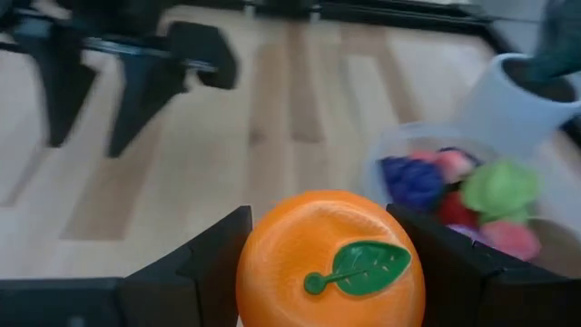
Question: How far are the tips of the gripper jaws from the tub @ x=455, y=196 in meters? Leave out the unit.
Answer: 0.177

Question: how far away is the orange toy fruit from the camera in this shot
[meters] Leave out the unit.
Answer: 0.074

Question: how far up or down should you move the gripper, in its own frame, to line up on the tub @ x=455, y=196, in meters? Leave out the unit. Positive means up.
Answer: -0.051

